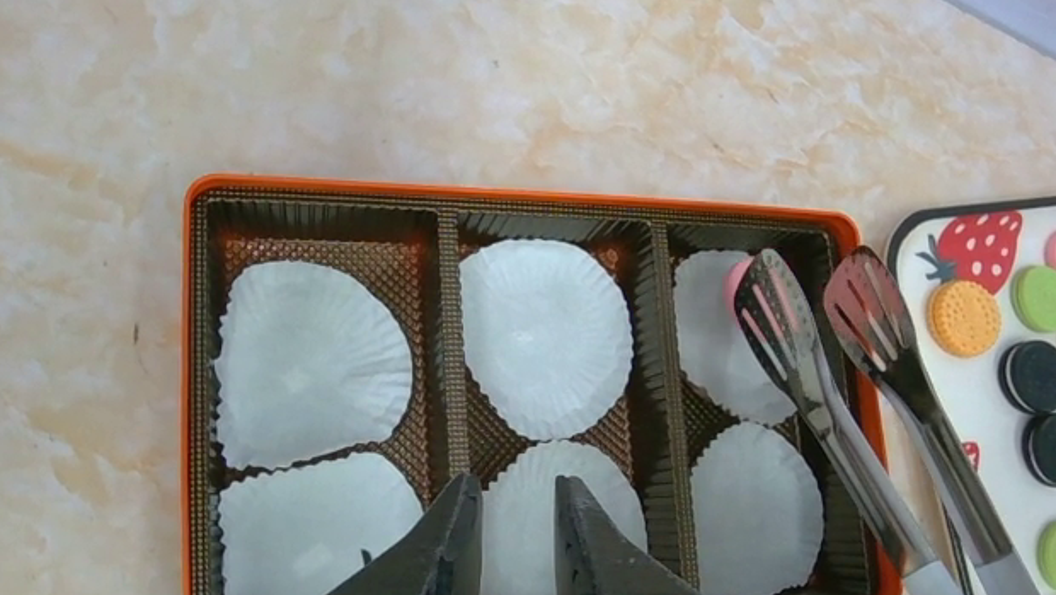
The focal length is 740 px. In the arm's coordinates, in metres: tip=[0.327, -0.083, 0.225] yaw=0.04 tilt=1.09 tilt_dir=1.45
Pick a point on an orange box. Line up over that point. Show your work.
Orange box: at (191, 331)
Where the gripper would land: (382, 523)
Offset right in the picture ≈ -0.084 m
Offset up in the picture ≈ 0.072 m
Picture right, in the arm's axes = (cos(yaw), sin(yaw)) = (cos(0.04), sin(0.04)) = (0.999, 0.040)
Picture up, in the arm's axes = (-sin(yaw), cos(yaw)) = (-0.040, 0.999)
Move = offset right × picture right + offset up × picture up = -0.084 × (0.999, 0.040) + 0.072 × (-0.040, 0.999) = (-0.087, 0.069) m
Goal = tip + move = (0.327, -0.083) + (-0.087, 0.069) = (0.240, -0.014) m
Length of the move = √((-0.087)² + 0.069²) = 0.111 m
Lined up already (within 0.02 m)? 0.111 ≥ 0.02, so no
